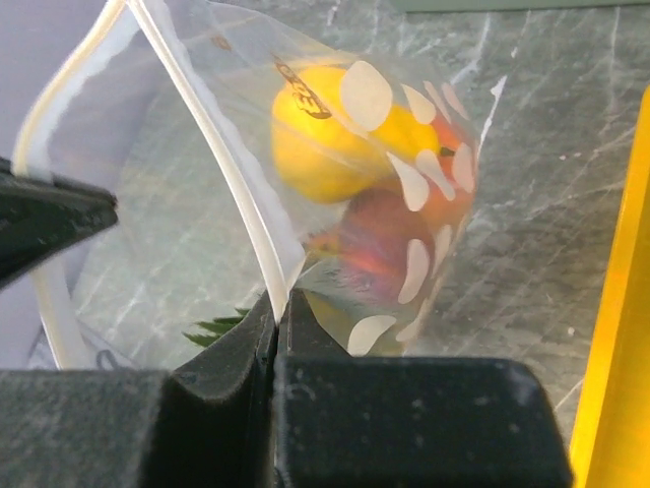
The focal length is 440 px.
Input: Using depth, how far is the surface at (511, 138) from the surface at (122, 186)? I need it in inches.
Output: 21.2 inches.
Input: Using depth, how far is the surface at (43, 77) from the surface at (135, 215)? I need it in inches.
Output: 8.3 inches.
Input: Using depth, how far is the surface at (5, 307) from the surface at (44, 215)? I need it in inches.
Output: 22.7 inches.
